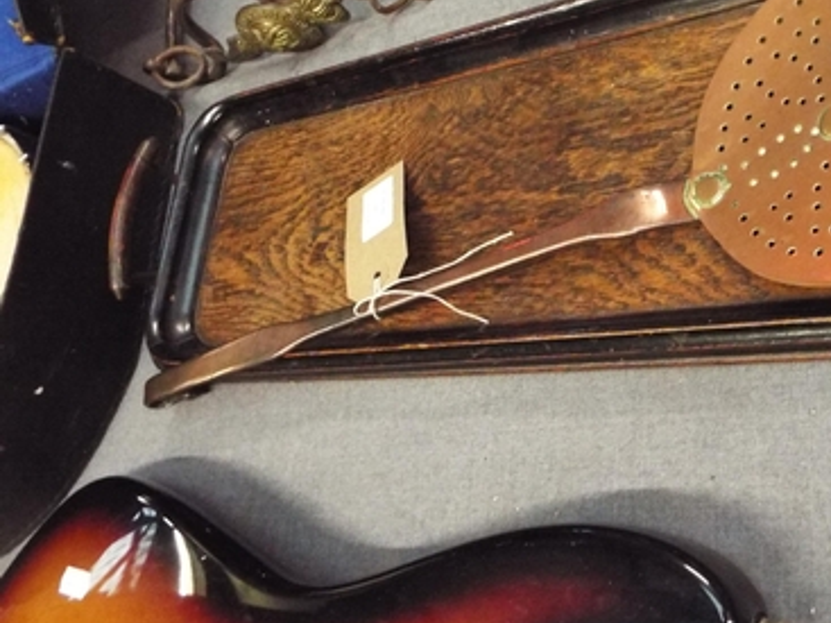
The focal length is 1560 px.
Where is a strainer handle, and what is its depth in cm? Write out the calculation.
Position in the image: (444, 279)
Opposite edges: (146, 393), (684, 184)
Size in pixels = sqrt((684 - 146)^2 + (393 - 184)^2) = 577 px
Actual size: about 31.4 cm
Distance from the camera = focal length * actual size / size in pixels = 1560 * 31.4 / 577 = 84.9 cm
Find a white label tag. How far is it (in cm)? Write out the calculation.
Position in the image: (377, 234)
Opposite edges: (363, 300), (392, 166)
Size in pixels = sqrt((392 - 363)^2 + (300 - 166)^2) = 137 px
Actual size: about 7.9 cm
Distance from the camera = focal length * actual size / size in pixels = 1560 * 7.9 / 137 = 90.0 cm
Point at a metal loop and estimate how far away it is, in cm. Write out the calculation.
Position in the image: (186, 66)
Opposite edges: (143, 66), (227, 64)
Size in pixels = sqrt((227 - 143)^2 + (66 - 64)^2) = 84 px
Actual size: about 6.0 cm
Distance from the camera = focal length * actual size / size in pixels = 1560 * 6.0 / 84 = 111.4 cm
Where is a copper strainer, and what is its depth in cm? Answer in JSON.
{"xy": [798, 132], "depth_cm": 77.9}
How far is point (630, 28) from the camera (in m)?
0.89
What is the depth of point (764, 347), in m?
0.78
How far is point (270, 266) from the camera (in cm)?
96.4
